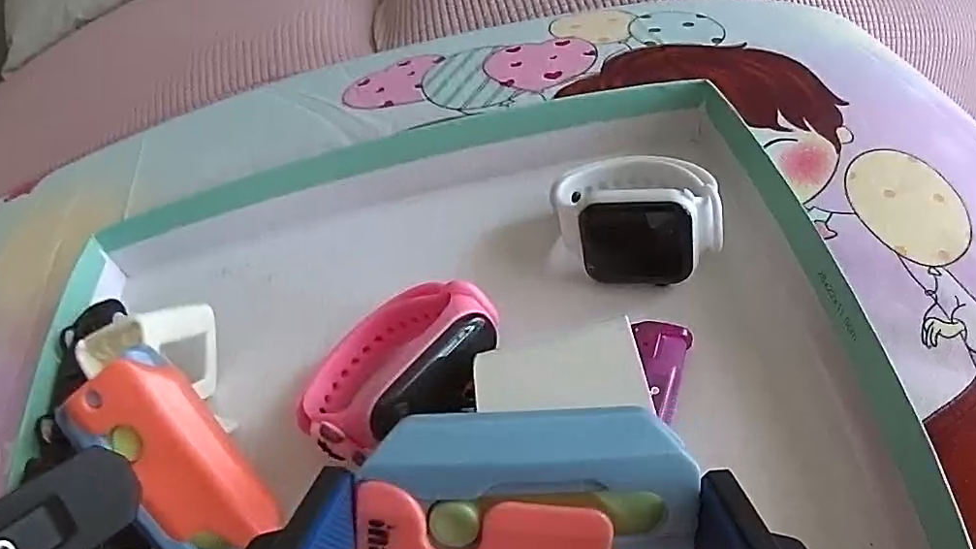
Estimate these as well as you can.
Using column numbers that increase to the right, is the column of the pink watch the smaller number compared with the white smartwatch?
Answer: yes
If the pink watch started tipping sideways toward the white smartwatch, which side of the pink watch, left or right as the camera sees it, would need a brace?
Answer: right
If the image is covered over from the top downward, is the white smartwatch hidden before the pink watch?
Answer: yes
